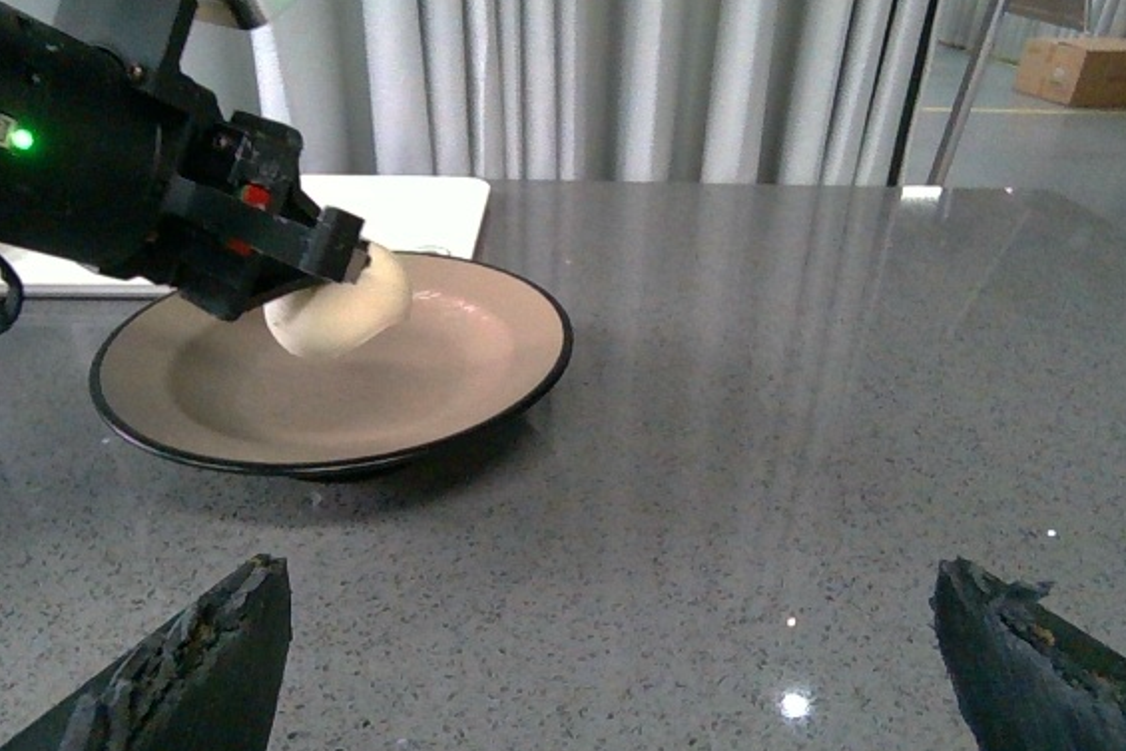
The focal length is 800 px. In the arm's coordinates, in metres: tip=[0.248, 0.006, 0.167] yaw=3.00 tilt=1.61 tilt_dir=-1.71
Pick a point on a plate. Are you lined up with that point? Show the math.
Plate: pixel (196, 387)
Going straight down, the gripper lands: below the picture
Error right in the picture ≈ -0.169 m
Error up in the picture ≈ 0.252 m
Picture right, in the arm's axes = (cos(yaw), sin(yaw)) = (cos(3.00), sin(3.00)) = (-0.990, 0.141)
Picture up, in the arm's axes = (-sin(yaw), cos(yaw)) = (-0.141, -0.990)
Move = error right × picture right + error up × picture up = -0.169 × (-0.990, 0.141) + 0.252 × (-0.141, -0.990) = (0.132, -0.273) m
Target = tip + move = (0.248, 0.006) + (0.132, -0.273) = (0.380, -0.267) m
Length of the move = √(0.132² + (-0.273)²) = 0.303 m
Lined up (within 0.02 m)? 0.303 ≥ 0.02, so no
